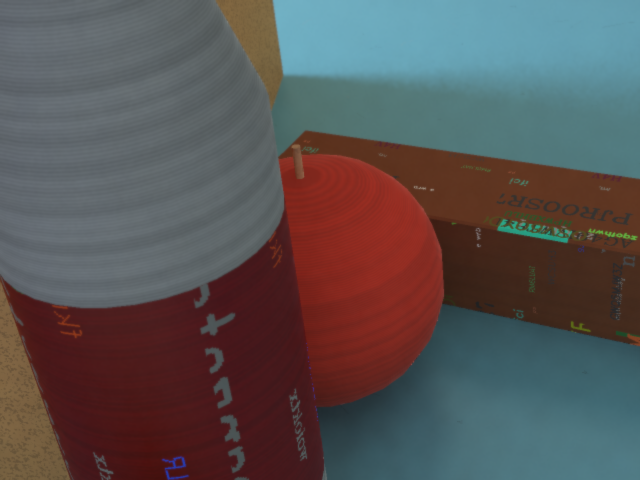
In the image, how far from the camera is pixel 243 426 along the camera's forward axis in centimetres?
20.9

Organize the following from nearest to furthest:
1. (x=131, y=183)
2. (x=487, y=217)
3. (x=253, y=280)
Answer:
1. (x=131, y=183)
2. (x=253, y=280)
3. (x=487, y=217)

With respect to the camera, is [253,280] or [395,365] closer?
[253,280]

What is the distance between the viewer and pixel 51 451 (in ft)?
0.919

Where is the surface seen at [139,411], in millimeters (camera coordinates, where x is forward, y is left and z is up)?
(199, 35, -34)

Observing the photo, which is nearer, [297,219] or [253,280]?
[253,280]

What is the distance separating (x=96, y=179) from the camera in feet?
0.564

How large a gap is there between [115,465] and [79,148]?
0.073 metres

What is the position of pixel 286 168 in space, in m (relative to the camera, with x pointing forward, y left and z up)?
(0.304, 0.010, 0.021)

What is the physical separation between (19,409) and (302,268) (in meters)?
0.085

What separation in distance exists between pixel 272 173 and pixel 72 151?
4.2cm

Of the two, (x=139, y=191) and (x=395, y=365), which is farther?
(x=395, y=365)

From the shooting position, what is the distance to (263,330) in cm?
20.4

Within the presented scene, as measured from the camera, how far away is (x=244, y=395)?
206 mm

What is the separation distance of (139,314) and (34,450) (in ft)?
0.373

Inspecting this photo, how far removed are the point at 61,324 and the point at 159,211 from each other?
0.032m

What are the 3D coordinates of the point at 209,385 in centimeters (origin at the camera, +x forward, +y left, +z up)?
(20.0, 2.2, -2.9)

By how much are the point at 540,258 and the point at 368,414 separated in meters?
0.075

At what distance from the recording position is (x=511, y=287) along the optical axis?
342 mm

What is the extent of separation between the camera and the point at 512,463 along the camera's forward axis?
0.971ft

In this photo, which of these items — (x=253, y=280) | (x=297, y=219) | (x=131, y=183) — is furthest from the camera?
(x=297, y=219)

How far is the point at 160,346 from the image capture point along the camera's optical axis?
7.53 inches

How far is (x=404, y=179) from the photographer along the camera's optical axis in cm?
36.4
